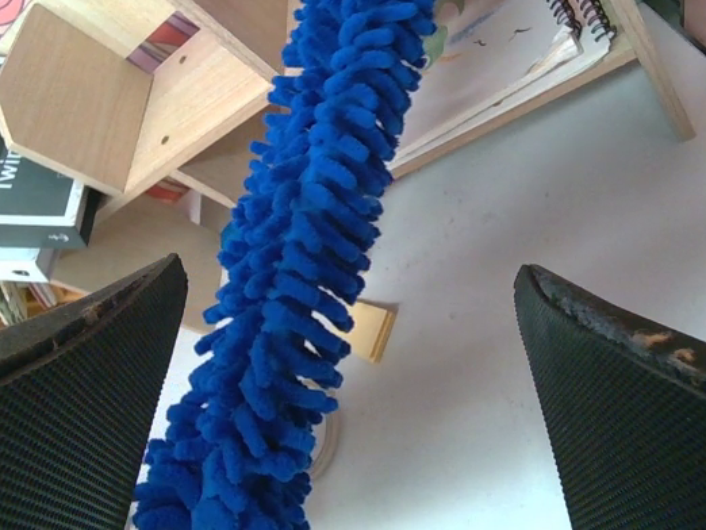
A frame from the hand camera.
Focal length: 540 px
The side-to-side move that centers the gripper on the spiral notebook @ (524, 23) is 0.118 m to the right.
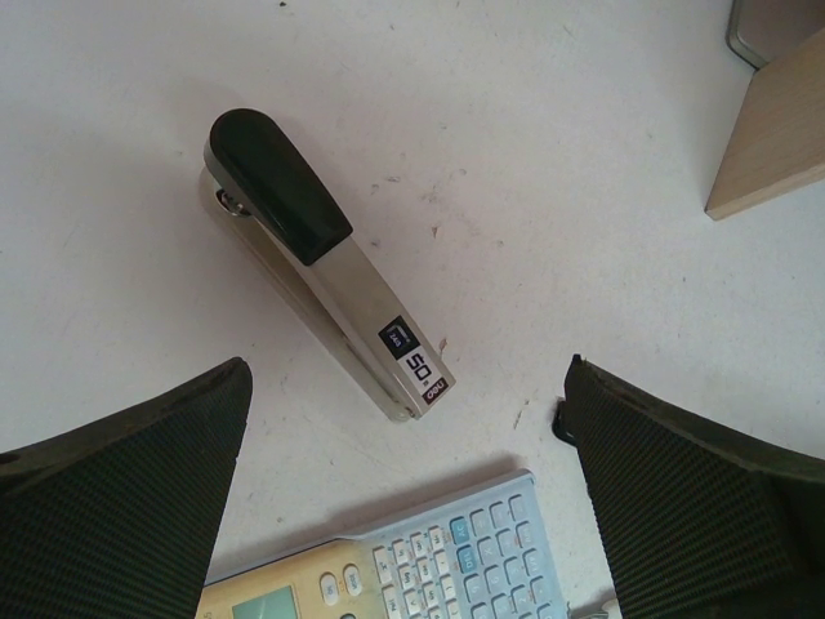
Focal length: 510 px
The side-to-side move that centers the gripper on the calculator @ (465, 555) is 0.026 m to the right.
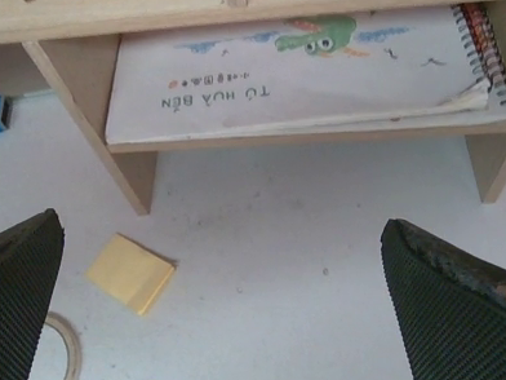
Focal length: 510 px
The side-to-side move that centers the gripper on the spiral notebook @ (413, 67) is 0.137 m to the right.
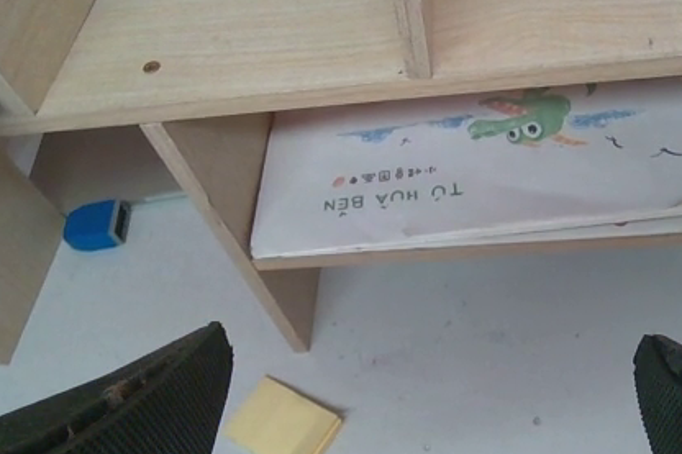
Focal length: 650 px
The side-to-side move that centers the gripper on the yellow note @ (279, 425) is 0.114 m to the left.
